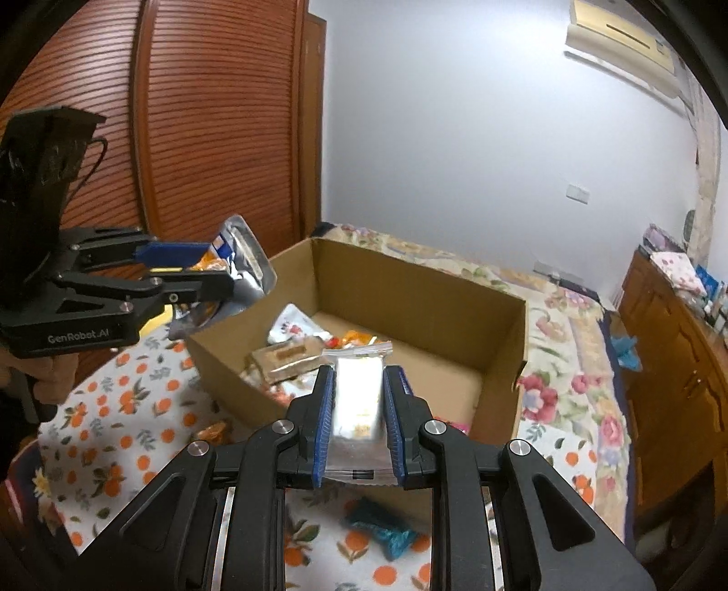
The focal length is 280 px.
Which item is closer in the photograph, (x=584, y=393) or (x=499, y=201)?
(x=584, y=393)

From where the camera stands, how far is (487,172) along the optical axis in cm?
158.5

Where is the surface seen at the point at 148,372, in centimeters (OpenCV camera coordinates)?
(-30.1, 10.4, 31.5)

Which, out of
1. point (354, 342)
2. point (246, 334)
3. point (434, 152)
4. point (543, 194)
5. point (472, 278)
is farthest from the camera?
point (434, 152)

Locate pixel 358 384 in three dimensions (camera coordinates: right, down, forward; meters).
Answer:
(0.001, 0.034, 0.111)

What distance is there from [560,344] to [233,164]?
4.356 ft

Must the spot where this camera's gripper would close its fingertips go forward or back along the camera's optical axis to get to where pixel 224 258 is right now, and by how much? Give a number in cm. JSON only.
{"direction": "forward", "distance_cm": 4.5}

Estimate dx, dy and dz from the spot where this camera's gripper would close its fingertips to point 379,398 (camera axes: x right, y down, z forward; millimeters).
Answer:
(8, 2, -23)

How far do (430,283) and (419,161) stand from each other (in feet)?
5.805

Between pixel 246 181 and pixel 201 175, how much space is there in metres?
0.212

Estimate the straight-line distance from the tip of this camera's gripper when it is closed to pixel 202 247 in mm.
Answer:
140

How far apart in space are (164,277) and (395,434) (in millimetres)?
133

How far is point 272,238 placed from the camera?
1185 millimetres

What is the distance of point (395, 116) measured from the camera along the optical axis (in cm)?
166.4

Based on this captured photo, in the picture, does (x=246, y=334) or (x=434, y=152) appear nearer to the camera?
(x=246, y=334)

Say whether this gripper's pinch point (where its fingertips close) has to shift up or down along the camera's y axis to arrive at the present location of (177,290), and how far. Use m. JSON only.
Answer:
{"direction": "up", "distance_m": 0.042}

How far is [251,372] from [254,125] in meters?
0.951

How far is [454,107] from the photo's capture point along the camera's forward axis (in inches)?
56.97

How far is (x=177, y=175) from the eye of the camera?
26.55 inches

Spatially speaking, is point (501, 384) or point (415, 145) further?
point (415, 145)

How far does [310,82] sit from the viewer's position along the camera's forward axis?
1.569 m

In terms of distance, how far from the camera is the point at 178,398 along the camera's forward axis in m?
0.290

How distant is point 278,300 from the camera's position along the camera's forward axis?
36.7 centimetres

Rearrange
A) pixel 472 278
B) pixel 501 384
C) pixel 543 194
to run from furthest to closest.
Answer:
pixel 543 194 > pixel 472 278 > pixel 501 384

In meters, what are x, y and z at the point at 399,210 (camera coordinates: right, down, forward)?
(0.326, -0.691, 2.050)

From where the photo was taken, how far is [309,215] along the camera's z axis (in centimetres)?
210.6

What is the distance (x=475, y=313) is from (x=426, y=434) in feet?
0.920
